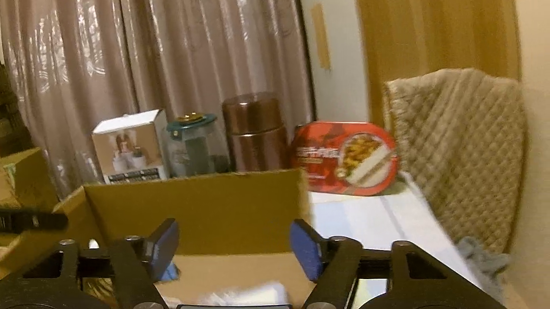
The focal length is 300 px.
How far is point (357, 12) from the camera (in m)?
0.522
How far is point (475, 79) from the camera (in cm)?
47.5
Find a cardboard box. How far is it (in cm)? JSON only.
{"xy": [234, 220], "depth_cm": 38.8}
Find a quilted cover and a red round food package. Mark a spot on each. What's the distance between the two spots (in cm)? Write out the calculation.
Quilted cover: pixel (456, 124), depth ≈ 49.4 cm
Red round food package: pixel (349, 158), depth ≈ 49.6 cm
Offset across the image ≈ 27.7 cm
Depth offset = 49.6 − 49.4 = 0.2 cm
Distance = √(offset across the image² + depth offset²) = √(27.7² + 0.2²) = 27.7 cm
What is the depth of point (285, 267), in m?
0.368
